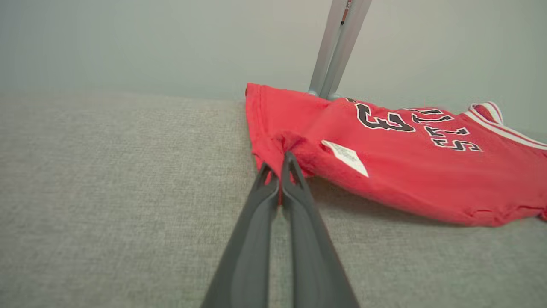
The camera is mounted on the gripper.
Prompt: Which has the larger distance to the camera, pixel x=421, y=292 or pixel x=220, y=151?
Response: pixel x=220, y=151

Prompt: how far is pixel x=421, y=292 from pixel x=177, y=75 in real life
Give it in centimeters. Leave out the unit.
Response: 55.5

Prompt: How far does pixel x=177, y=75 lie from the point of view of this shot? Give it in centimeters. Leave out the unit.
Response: 49.6

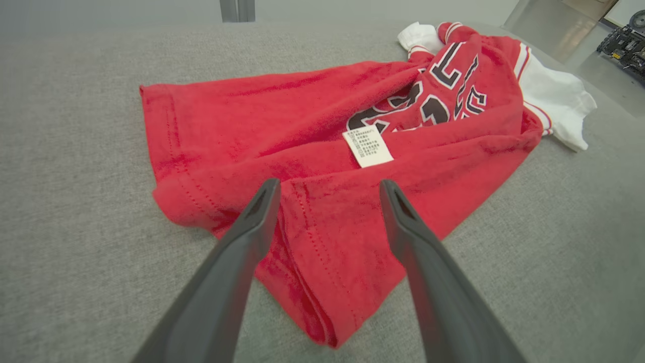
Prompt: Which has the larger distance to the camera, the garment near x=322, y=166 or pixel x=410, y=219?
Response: garment near x=322, y=166

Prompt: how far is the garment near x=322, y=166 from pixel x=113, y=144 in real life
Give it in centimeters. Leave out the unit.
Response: 13.7

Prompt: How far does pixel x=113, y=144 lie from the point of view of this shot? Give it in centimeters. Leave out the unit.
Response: 15.5

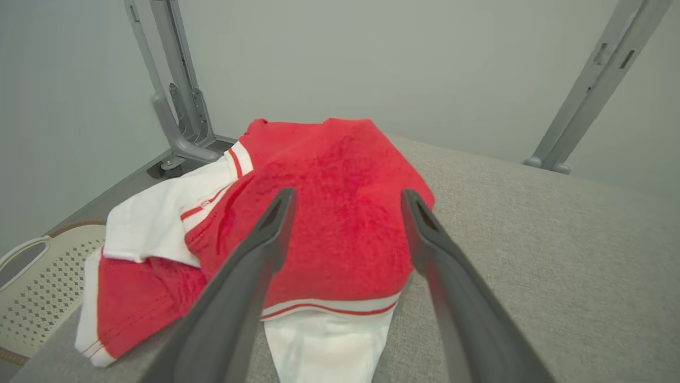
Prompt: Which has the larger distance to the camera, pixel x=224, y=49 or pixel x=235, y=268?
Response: pixel x=224, y=49

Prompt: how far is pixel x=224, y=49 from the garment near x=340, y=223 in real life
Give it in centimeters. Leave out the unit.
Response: 73.9

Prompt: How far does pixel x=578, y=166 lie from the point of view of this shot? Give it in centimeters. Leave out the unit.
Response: 59.4

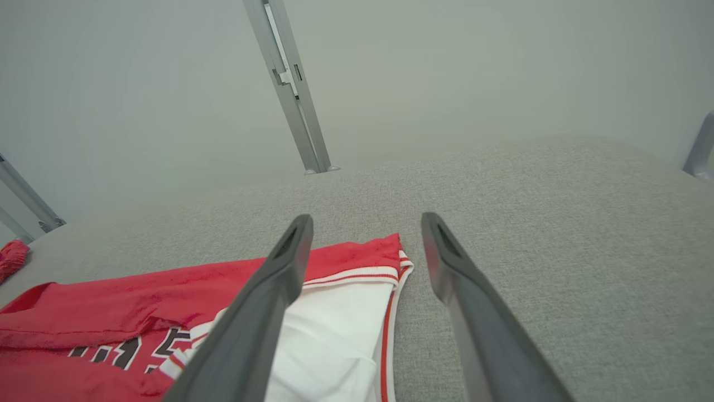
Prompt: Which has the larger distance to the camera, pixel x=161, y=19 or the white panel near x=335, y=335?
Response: pixel x=161, y=19

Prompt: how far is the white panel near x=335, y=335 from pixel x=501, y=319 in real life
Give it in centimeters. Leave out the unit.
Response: 13.5

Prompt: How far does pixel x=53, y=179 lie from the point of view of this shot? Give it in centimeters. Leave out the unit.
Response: 85.8

